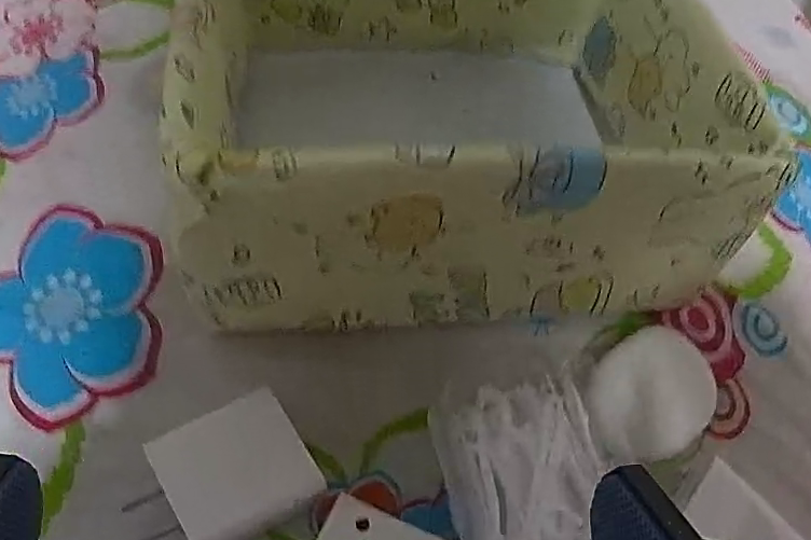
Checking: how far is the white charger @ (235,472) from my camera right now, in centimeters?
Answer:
The white charger @ (235,472) sits about 20 centimeters away.
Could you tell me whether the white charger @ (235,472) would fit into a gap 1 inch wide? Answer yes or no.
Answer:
no
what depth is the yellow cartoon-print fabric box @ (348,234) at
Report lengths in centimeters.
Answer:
I'd estimate 18 centimeters.
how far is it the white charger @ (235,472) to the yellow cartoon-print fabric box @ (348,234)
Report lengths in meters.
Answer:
They're about 0.08 meters apart.
